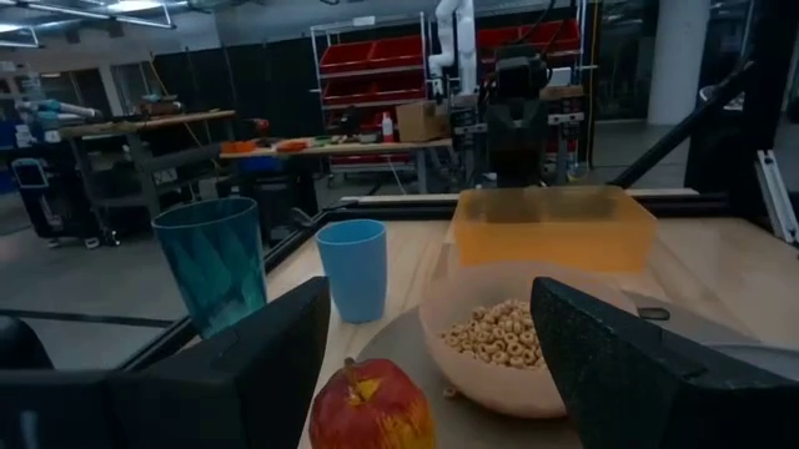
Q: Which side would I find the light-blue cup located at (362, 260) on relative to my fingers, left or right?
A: left
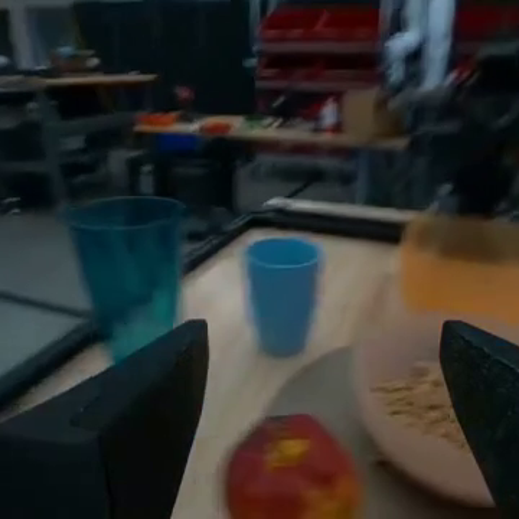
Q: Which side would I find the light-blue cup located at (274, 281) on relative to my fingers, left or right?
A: left
